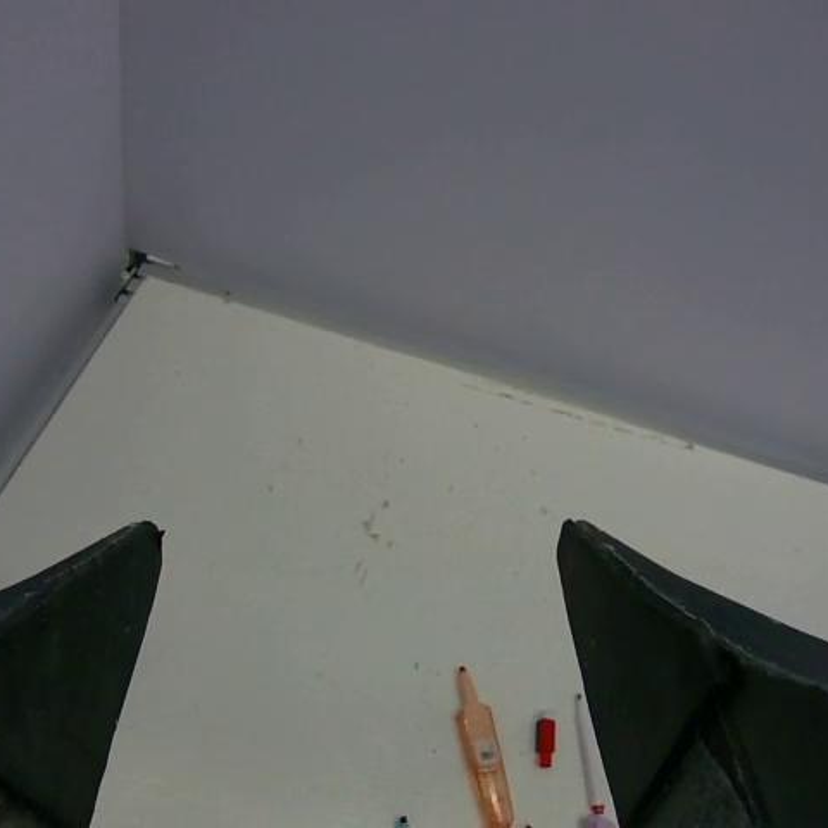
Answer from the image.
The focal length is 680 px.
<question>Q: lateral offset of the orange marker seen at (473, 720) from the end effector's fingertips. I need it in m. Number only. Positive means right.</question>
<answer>+0.061</answer>
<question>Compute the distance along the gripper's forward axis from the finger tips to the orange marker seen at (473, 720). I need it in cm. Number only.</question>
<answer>9.1</answer>
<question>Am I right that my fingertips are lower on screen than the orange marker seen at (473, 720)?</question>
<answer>no</answer>
